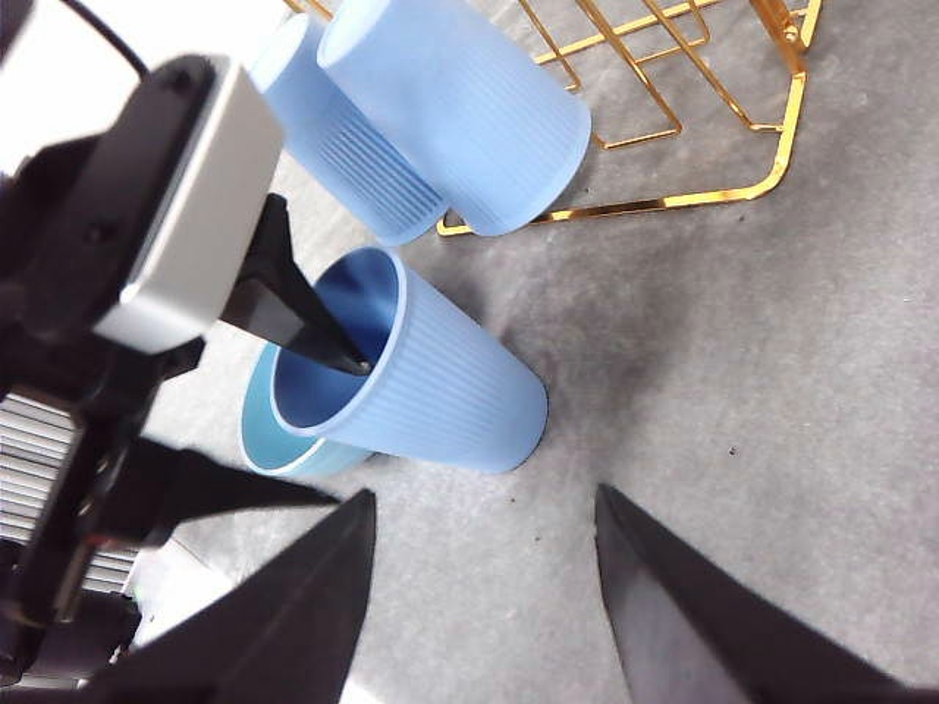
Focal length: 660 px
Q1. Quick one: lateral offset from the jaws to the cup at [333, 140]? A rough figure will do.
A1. Estimate: 7 cm to the left.

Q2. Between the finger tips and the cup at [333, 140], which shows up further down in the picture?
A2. In the picture, the finger tips appear further down.

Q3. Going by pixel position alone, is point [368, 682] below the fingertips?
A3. Yes.

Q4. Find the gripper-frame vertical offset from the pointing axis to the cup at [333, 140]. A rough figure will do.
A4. That's 5 cm up, gripper frame.

